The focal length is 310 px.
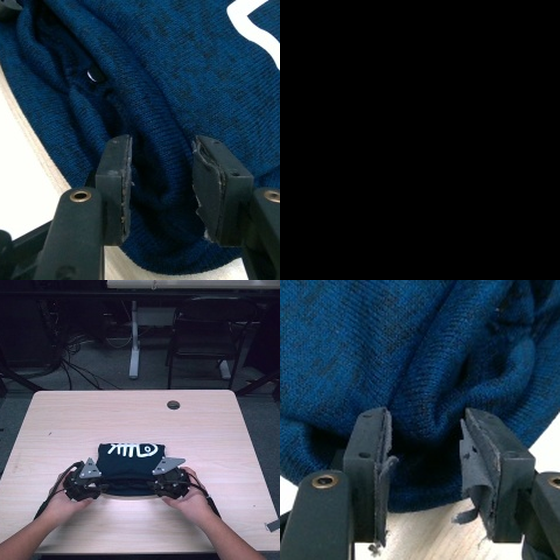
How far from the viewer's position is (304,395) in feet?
0.38

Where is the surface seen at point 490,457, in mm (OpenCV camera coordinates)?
(18, 10, 79)

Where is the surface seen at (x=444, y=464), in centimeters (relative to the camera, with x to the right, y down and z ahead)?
(0.8, 1.4, 10.1)

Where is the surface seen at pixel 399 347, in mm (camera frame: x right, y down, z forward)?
(-8, -29, 121)

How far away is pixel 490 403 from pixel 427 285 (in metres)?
0.06

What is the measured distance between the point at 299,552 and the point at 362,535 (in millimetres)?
28

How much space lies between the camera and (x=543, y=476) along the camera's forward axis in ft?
0.24

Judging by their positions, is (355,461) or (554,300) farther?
(554,300)

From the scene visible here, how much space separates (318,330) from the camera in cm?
12.3

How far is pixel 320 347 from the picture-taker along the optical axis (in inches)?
4.78

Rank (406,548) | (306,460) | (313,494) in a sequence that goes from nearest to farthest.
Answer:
(313,494)
(306,460)
(406,548)

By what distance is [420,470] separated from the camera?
0.330ft

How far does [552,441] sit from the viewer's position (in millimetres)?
133

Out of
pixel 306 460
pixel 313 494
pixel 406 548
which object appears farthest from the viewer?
pixel 406 548

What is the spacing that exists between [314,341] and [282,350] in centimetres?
1.3

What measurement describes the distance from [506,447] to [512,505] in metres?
0.01

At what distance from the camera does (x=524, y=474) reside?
0.07 metres

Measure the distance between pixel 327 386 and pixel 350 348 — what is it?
0.059 feet

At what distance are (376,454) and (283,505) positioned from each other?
7.1cm

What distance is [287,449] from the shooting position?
0.10 meters

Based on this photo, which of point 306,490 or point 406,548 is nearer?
point 306,490

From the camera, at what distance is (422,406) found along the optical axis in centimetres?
9.8

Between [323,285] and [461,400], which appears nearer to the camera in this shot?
[461,400]
